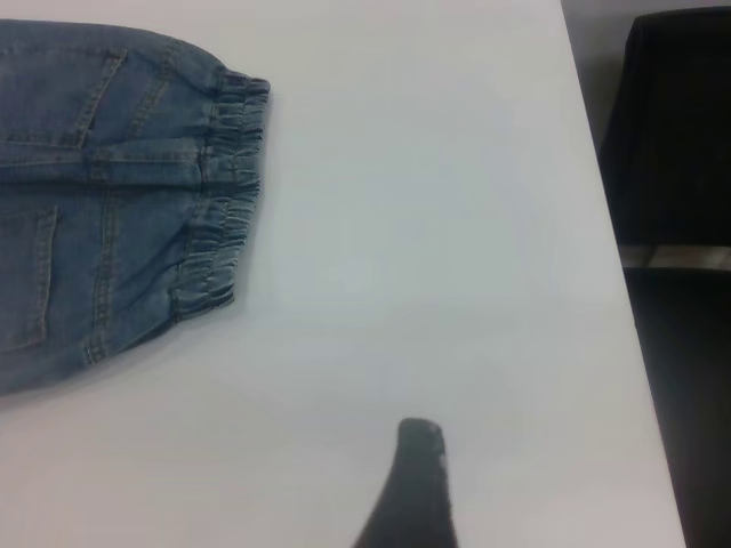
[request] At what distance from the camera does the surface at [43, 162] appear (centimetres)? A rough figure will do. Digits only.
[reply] 51
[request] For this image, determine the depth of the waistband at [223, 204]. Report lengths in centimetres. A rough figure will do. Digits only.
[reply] 49
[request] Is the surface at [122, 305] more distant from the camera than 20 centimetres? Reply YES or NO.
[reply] YES
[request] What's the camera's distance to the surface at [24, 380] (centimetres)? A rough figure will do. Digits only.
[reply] 42
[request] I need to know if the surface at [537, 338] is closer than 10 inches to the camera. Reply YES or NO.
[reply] NO
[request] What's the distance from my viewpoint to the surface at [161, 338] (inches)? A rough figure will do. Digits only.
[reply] 17
